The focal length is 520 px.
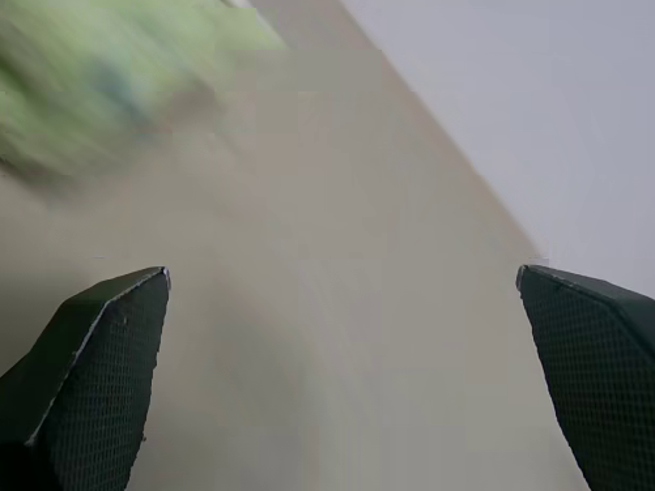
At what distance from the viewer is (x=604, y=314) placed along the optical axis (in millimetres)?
78

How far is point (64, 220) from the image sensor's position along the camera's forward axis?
0.135 m

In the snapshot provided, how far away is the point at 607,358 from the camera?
3.01 inches

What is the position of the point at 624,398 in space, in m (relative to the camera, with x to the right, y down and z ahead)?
(0.040, 0.021, 0.072)

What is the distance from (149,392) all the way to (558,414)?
0.236ft

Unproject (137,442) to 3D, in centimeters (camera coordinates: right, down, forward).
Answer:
(-3.2, 3.3, 8.6)

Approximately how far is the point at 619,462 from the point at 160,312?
0.080 metres

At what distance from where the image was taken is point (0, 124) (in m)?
0.132

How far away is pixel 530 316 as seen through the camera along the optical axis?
102 mm

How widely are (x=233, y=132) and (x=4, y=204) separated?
0.393 ft

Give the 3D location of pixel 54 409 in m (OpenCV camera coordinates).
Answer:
(-0.032, 0.019, 0.058)

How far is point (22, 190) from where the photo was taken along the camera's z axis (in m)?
0.130

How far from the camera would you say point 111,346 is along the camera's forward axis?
0.074 meters

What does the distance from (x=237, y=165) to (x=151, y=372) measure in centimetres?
14.2

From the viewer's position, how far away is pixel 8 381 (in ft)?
0.202

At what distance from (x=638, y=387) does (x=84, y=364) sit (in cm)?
7.3

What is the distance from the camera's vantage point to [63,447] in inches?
2.37
